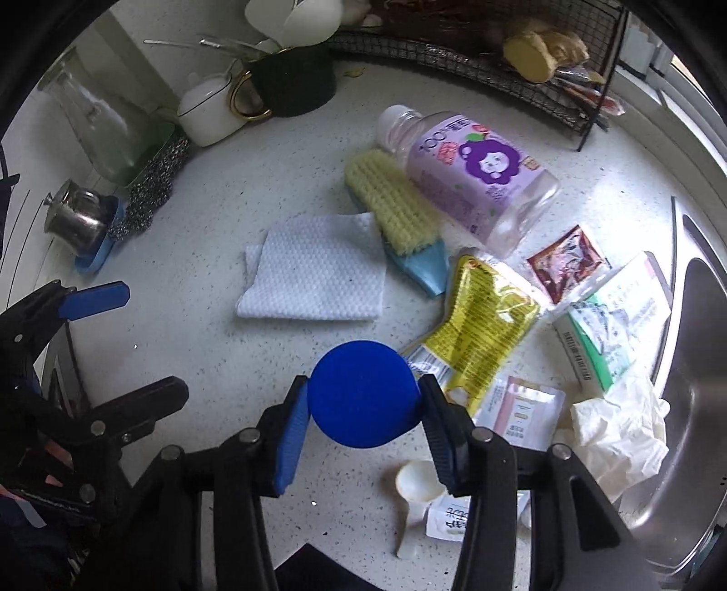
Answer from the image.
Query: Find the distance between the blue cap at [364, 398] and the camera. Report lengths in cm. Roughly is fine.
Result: 10
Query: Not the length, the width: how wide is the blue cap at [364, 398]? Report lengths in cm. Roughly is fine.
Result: 4
